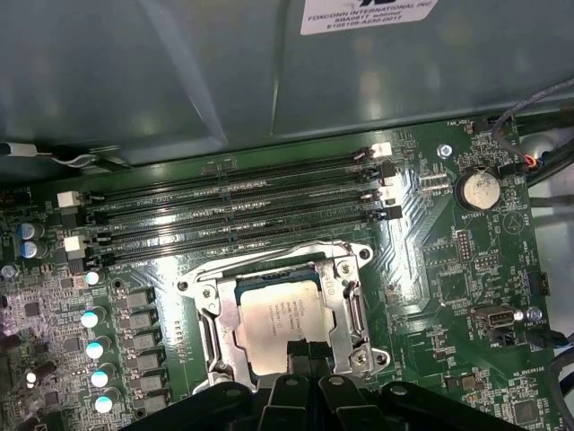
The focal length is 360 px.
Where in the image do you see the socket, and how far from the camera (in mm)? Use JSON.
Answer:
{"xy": [280, 316], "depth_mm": 177}

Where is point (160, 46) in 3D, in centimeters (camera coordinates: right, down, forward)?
(-2.9, -4.0, 8.2)

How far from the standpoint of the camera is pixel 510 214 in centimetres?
19.4

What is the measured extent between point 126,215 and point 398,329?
153 mm

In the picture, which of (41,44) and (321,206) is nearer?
(41,44)

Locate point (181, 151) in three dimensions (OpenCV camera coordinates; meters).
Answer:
(-0.053, -0.035, 0.178)

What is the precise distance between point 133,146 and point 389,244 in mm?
137

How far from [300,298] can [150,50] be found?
12.9 centimetres

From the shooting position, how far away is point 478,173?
0.610 ft

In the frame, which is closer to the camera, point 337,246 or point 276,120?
point 276,120

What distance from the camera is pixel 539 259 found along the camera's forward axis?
20.9cm

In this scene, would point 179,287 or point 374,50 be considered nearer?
point 374,50

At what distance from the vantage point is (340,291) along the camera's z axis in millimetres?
180

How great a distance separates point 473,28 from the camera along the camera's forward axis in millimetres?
94

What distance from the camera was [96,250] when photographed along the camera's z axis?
16.9 centimetres

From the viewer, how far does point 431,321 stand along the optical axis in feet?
0.623

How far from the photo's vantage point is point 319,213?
18.5 centimetres

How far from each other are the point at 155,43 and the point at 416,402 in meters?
0.116
